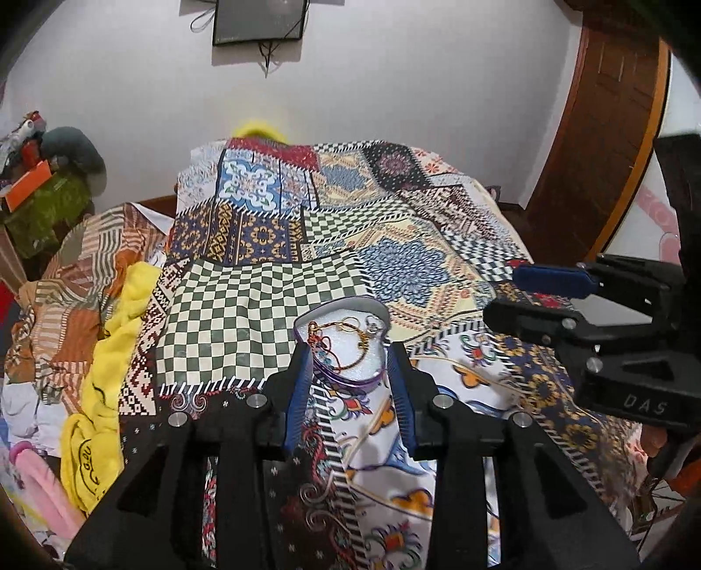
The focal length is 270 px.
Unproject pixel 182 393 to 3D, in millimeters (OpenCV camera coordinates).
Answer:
(-172, 113, 219)

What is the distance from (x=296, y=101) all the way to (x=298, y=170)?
77.6 cm

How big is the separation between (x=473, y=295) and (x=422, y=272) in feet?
0.267

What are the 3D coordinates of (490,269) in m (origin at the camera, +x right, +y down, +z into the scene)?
(0.223, -0.021, 0.393)

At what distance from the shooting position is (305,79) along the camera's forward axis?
0.988 meters

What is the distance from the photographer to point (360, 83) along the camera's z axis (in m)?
1.065

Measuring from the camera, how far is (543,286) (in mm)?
138

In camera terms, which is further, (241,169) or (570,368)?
(241,169)

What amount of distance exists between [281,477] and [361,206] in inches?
19.80

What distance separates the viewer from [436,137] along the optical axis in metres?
1.384

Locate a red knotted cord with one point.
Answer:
(318, 336)

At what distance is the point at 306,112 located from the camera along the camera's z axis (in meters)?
1.122

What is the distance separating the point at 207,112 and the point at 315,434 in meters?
1.366

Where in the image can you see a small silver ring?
(373,325)

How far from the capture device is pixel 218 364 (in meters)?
0.247

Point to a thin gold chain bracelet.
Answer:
(357,351)

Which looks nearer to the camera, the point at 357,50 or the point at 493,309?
the point at 493,309

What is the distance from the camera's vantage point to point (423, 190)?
0.646 meters

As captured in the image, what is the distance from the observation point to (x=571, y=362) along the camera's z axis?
0.080 metres

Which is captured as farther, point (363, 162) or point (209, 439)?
point (363, 162)
